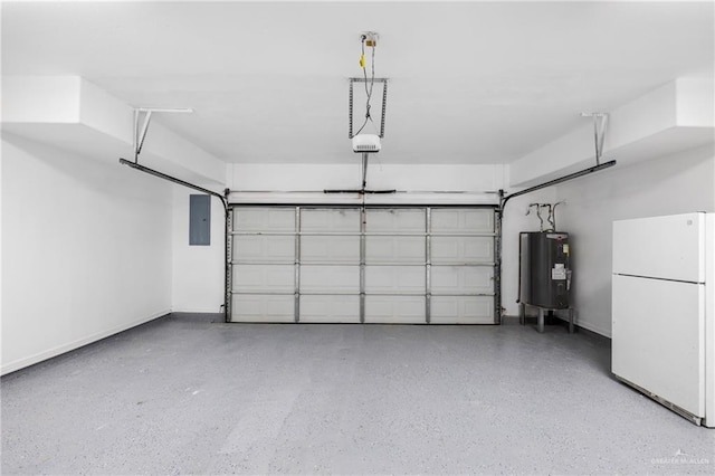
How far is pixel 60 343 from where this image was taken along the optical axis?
3.48 metres

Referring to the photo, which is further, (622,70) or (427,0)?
(622,70)

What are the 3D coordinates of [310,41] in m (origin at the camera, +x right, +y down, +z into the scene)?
(-0.29, -1.21, 1.98)

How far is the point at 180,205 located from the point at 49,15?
3.95 meters

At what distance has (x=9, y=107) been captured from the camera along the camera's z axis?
2547 mm

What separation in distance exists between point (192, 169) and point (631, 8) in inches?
172

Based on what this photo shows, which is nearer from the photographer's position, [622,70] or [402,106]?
[622,70]

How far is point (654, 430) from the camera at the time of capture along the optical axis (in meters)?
2.22

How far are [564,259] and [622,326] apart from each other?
71.4 inches

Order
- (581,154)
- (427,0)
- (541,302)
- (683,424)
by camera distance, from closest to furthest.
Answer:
(427,0) < (683,424) < (581,154) < (541,302)

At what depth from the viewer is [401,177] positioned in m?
5.26

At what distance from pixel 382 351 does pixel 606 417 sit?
2.13m

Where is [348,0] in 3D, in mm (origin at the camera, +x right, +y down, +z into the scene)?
(-48, -1210, 1633)

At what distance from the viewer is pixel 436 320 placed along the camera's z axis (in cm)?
516

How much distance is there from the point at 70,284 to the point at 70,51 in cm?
262

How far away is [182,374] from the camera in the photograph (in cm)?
314

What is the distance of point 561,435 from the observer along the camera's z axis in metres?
2.16

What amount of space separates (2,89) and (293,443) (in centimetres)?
347

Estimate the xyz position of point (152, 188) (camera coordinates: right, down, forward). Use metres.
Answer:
(-3.17, -0.77, 4.96)

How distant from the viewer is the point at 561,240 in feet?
15.0

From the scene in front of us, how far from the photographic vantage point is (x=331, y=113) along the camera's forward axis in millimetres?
3131

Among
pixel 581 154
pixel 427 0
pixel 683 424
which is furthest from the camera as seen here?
pixel 581 154
